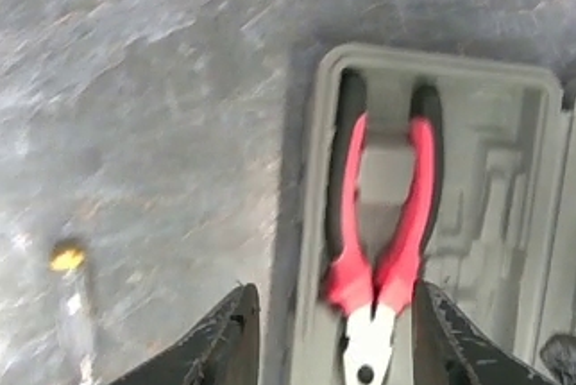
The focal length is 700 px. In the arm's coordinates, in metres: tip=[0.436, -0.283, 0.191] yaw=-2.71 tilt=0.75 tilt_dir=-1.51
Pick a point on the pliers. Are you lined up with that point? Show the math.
Pliers: pixel (371, 299)
Where the gripper would land if it went straight down: (208, 192)
Offset right in the picture ~ 0.070 m
Offset up in the picture ~ -0.051 m
Picture right, in the arm's axes = (cos(yaw), sin(yaw)) = (cos(-2.71), sin(-2.71)) = (-0.908, -0.418)
Picture up, in the arm's axes = (-sin(yaw), cos(yaw)) = (0.418, -0.908)
Move = offset right * picture right + offset up * picture up = 0.070 * (-0.908, -0.418) + (-0.051) * (0.418, -0.908) = (-0.085, 0.017) m
Goal = tip + move = (0.436, -0.283) + (-0.085, 0.017) = (0.351, -0.266) m
Distance to move = sqrt((-0.085)**2 + 0.017**2) = 0.087 m
Lined up (within 0.02 m)? 0.087 >= 0.02, so no
